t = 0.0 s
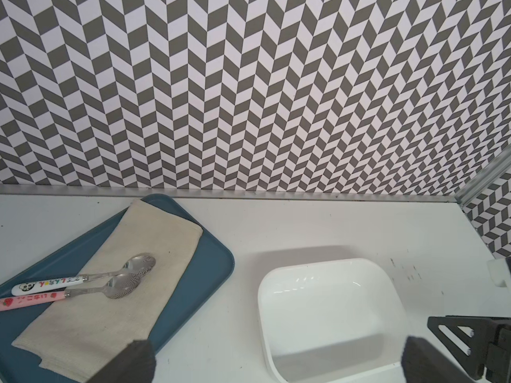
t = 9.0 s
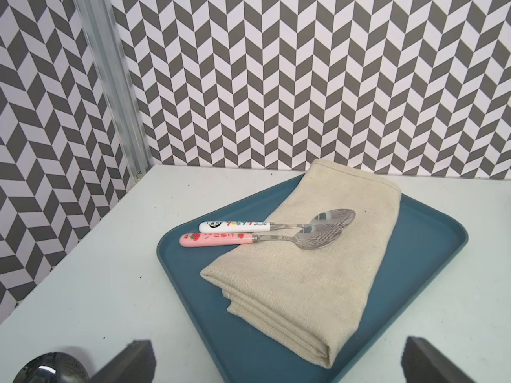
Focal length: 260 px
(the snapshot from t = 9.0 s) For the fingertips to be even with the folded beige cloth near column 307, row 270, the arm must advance 13.3 cm.
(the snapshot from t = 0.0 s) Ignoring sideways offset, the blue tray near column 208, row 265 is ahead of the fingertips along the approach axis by 30.4 cm.
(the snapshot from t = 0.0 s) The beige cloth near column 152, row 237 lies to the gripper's left.
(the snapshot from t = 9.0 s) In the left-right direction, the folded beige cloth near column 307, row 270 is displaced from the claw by 5.0 cm right.
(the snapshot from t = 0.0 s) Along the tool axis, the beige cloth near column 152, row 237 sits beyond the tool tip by 30.7 cm.
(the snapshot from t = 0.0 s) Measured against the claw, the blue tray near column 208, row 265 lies left.
